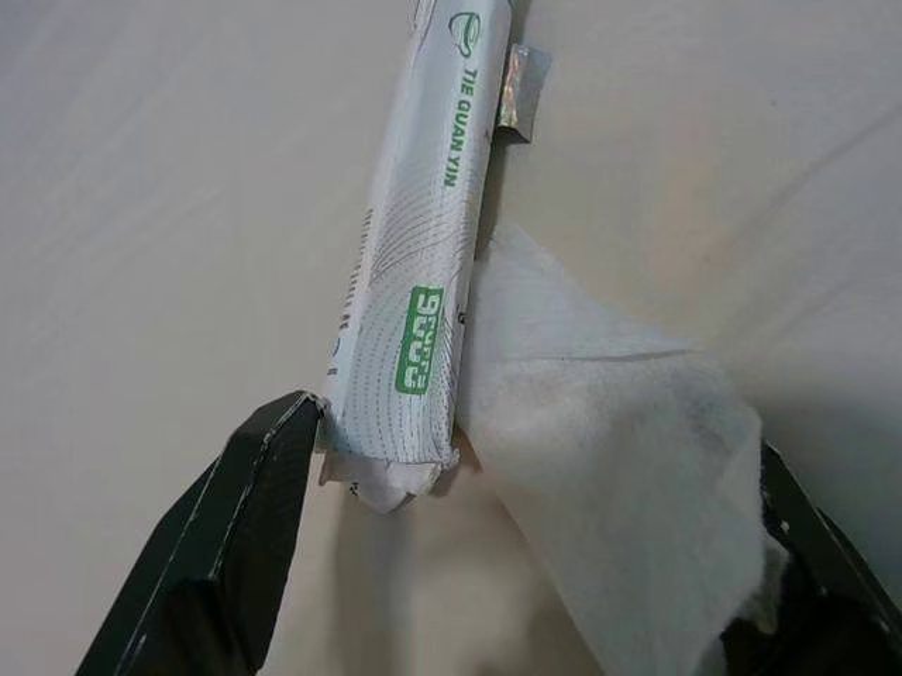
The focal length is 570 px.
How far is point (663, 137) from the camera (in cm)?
12.2
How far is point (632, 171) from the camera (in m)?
0.123
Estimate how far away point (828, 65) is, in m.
0.109
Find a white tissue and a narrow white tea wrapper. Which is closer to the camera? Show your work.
White tissue: pixel (615, 442), depth ~ 9.1 cm
Narrow white tea wrapper: pixel (392, 372), depth ~ 11.2 cm
Depths: 9.1 < 11.2
Closer: white tissue
